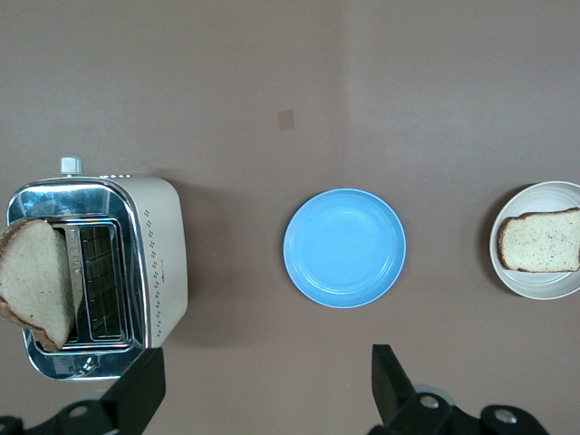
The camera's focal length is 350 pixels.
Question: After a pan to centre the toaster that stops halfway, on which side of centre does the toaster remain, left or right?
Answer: left

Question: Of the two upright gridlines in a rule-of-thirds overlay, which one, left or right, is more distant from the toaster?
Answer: right

